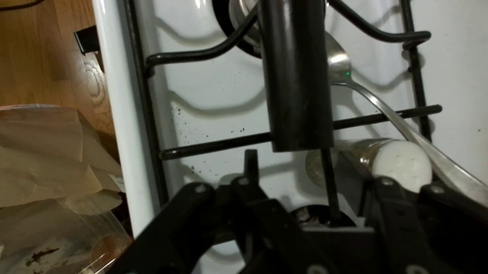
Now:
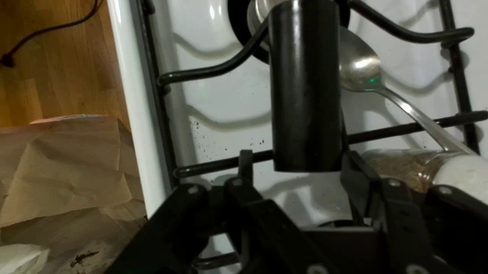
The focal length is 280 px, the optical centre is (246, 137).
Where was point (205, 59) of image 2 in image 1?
[189, 45]
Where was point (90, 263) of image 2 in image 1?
[49, 261]
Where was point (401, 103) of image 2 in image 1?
[370, 96]
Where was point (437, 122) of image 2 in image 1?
[400, 114]
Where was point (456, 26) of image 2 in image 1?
[415, 30]
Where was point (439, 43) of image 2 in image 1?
[401, 45]
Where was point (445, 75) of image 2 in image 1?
[404, 74]
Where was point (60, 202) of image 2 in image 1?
[21, 192]
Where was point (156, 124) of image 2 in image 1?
[139, 107]
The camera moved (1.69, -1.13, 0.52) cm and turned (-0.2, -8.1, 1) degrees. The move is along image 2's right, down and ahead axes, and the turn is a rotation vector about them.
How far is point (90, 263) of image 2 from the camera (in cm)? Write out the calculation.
Same point in image 1: (49, 261)
Lens distortion: small
With the camera's turn undone = (49, 261) rotated by (0.2, 8.1, -1) degrees = (105, 253)
Parallax in x = 105 - 90 = 15 px
Pixels from centre = 105 - 246 = -141 px
Depth = (focal length * move right - pixels from centre * move ahead) / parallax = (280 * 1.69 - (-141) * 0.52) / 15 = (473.2 - (-73.32)) / 15 = 546.52 / 15 = 36.4 cm
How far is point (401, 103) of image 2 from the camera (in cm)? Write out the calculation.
Same point in image 1: (370, 96)
Lens distortion: small
With the camera's turn undone = (370, 96) rotated by (0.2, 8.1, -1) degrees = (420, 89)
Parallax in x = 420 - 401 = 19 px
Pixels from centre = 420 - 246 = 174 px
Depth = (focal length * move right - pixels from centre * move ahead) / parallax = (280 * 1.69 - 174 * 0.52) / 19 = (473.2 - 90.48) / 19 = 382.72 / 19 = 20.1 cm
